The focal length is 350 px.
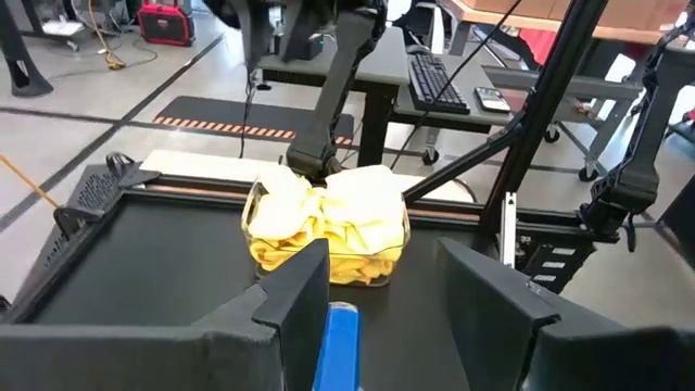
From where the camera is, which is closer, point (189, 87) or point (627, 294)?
point (627, 294)

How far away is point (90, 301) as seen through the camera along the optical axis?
19.84 inches

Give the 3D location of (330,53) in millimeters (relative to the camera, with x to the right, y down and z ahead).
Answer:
(-58, -424, 1019)

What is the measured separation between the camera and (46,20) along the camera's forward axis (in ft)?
11.24

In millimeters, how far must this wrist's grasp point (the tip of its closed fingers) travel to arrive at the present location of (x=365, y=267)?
453

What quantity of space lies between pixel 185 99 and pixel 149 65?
857 millimetres

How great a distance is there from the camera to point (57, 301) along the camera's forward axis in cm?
49.8

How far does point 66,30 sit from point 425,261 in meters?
4.30

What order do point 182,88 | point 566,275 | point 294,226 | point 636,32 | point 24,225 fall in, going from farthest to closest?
point 182,88
point 636,32
point 24,225
point 566,275
point 294,226

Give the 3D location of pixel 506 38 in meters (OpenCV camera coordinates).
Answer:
(1.342, -1.386, 3.001)

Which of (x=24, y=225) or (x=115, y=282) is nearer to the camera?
(x=115, y=282)

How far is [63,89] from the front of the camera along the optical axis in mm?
2720

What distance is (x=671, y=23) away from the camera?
6.237ft

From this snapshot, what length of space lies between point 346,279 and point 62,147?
2.42 m

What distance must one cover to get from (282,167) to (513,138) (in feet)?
1.29

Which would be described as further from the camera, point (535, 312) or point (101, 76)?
point (101, 76)

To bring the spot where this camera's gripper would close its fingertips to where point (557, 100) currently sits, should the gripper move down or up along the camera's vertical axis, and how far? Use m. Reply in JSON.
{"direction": "up", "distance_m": 0.174}

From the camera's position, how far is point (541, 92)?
1.790 feet

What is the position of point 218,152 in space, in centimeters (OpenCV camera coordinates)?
(-85.4, -30.6, 227.7)

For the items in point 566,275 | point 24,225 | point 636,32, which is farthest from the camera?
point 636,32

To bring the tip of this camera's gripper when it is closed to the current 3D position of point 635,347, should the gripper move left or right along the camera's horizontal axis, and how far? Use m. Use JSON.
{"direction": "right", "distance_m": 0.023}

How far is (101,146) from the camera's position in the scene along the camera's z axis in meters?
2.19

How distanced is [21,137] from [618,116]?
12.134ft

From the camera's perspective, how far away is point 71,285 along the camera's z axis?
52.0 centimetres

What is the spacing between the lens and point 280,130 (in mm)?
2534

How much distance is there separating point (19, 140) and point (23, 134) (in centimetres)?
8.0

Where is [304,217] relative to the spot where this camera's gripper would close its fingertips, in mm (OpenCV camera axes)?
(-76, 7, 397)
